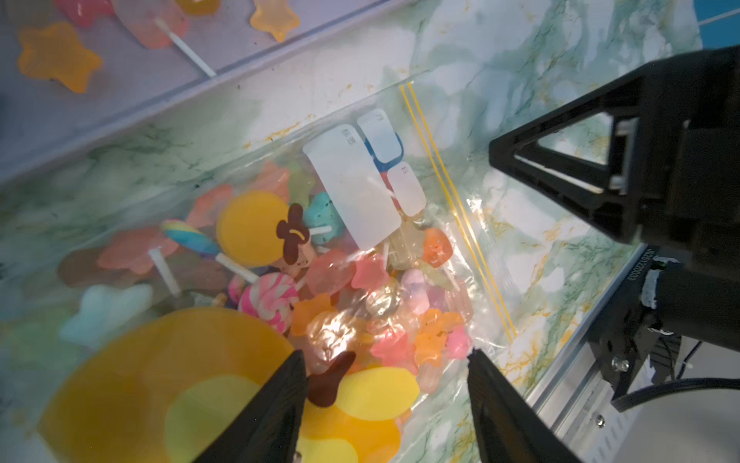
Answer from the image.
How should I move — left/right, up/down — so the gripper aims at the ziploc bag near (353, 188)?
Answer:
1 cm to the left / 4 cm up
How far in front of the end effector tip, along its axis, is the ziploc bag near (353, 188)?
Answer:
around 6 cm
